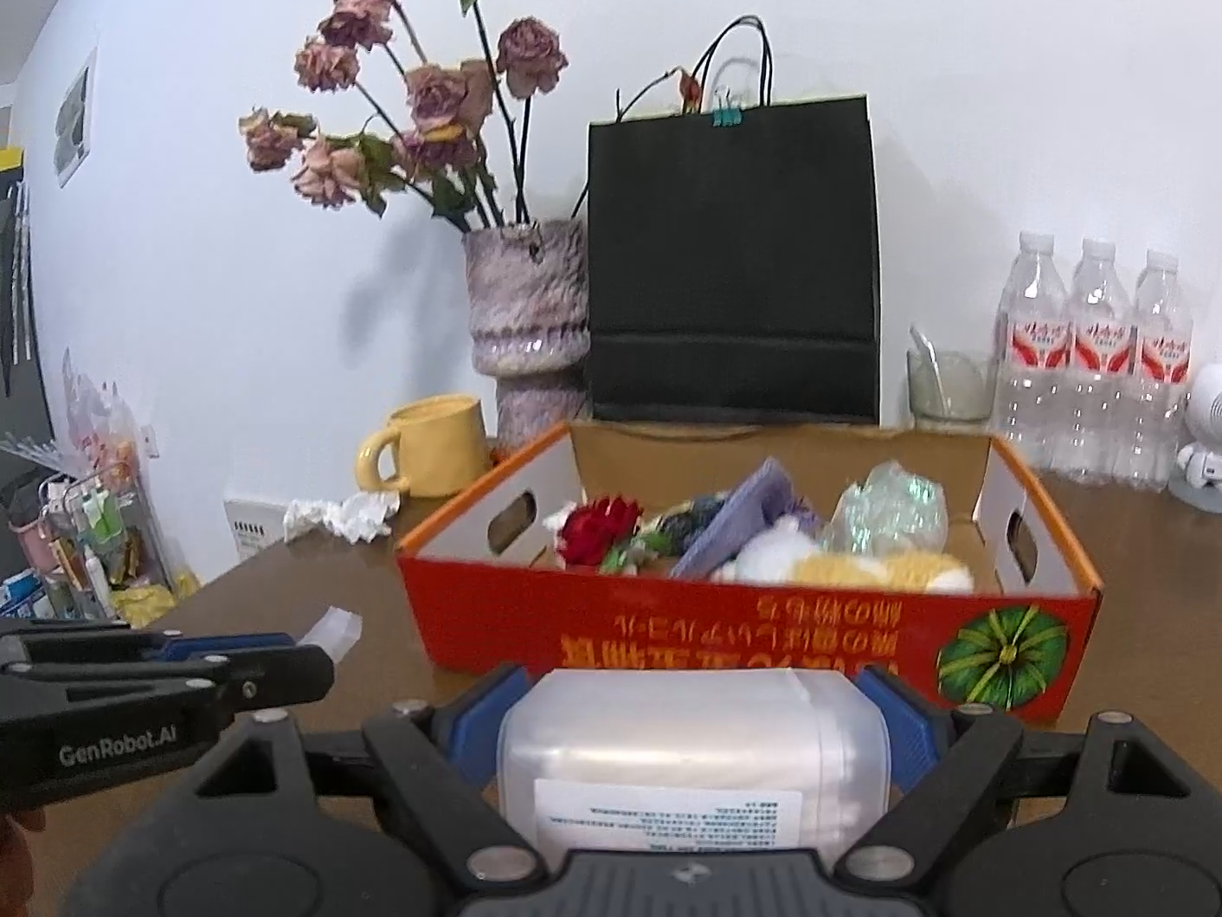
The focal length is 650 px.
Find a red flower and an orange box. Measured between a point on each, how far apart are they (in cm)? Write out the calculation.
Red flower: pixel (594, 528), depth ≈ 33.2 cm
Orange box: pixel (487, 591), depth ≈ 28.7 cm
Difference in the image plane ≈ 5.2 cm
Depth difference = 33.2 - 28.7 = 4.5 cm
Straight-line distance = sqrt(difference in the image plane^2 + depth difference^2) = sqrt(5.2^2 + 4.5^2) = 6.9 cm
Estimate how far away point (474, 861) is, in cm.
5.5
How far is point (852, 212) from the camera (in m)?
0.440
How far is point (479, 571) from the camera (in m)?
0.281
